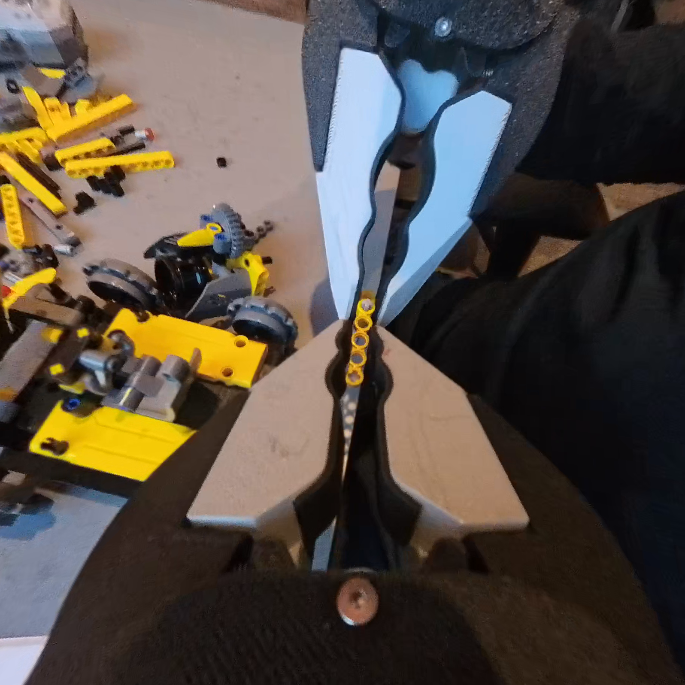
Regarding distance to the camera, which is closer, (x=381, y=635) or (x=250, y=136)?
(x=381, y=635)

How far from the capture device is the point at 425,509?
0.064 m

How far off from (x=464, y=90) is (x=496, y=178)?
36mm

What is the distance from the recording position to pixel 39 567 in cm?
15.4

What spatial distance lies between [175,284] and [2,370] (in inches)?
3.49

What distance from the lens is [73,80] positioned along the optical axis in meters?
0.311

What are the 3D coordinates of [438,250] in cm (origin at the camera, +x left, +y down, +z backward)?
(-4.0, -3.7, -14.1)

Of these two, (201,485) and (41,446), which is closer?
(201,485)

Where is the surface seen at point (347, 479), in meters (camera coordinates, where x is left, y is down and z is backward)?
(-0.003, 0.075, -0.183)

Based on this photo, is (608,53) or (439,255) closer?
(439,255)

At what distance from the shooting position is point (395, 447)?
77 millimetres

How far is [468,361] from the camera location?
0.716ft

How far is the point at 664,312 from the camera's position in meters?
0.146

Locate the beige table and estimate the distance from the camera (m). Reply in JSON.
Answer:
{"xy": [225, 81], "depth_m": 0.347}

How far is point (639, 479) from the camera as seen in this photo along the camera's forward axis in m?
0.125

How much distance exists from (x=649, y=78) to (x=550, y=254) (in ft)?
3.638

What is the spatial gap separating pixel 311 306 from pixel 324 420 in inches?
6.02

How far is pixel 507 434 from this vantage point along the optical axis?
0.079 metres
